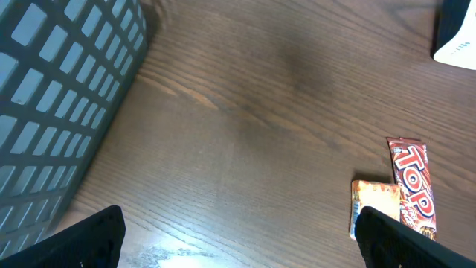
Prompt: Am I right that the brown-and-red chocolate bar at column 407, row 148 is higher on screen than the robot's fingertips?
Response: Yes.

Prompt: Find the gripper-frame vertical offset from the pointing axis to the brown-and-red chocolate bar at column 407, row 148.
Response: Down 9.5 centimetres.

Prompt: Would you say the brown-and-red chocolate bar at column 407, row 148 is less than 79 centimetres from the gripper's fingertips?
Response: Yes.

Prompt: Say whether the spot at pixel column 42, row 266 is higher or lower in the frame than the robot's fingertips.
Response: Lower.

